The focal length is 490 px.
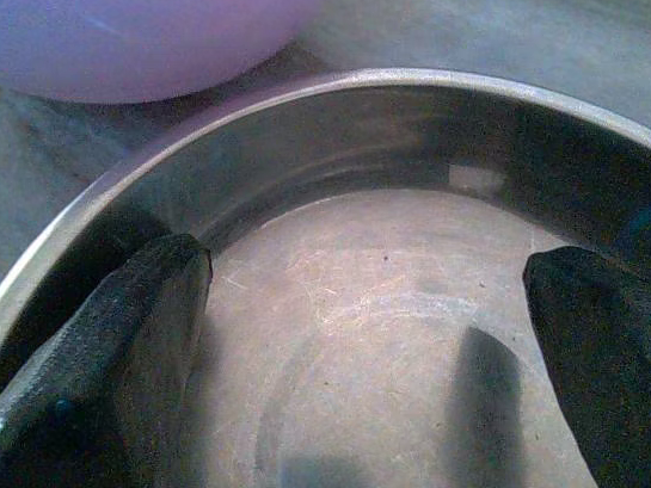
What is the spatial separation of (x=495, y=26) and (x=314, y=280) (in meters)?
0.109

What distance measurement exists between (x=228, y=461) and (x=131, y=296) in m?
0.043

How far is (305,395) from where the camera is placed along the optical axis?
10.0 centimetres

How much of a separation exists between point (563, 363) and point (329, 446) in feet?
0.151

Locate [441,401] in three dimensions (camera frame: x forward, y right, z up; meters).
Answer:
(0.101, 0.024, -0.033)

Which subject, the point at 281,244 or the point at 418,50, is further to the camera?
the point at 418,50

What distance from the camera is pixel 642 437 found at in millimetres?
64

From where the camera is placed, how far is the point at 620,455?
0.228 ft

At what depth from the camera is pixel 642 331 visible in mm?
65

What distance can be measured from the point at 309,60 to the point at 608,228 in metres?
0.093

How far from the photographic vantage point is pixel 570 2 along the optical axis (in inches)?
6.57

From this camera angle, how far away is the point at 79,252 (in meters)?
0.089

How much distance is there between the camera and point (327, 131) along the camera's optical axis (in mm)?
110

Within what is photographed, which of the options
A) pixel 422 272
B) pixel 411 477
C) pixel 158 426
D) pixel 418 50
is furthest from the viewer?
pixel 418 50

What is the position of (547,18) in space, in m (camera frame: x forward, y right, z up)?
(0.162, 0.075, 0.076)

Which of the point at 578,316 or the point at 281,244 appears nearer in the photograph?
the point at 578,316

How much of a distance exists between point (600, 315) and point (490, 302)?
4.0 centimetres

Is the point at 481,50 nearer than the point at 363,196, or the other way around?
the point at 363,196

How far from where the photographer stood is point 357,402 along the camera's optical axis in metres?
0.100

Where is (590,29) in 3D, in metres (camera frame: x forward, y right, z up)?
(0.161, 0.088, 0.071)

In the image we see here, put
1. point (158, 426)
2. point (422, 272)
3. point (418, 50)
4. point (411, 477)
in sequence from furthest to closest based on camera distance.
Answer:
point (418, 50)
point (422, 272)
point (411, 477)
point (158, 426)

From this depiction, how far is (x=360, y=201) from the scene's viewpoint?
0.121 meters

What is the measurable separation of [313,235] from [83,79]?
0.064 metres
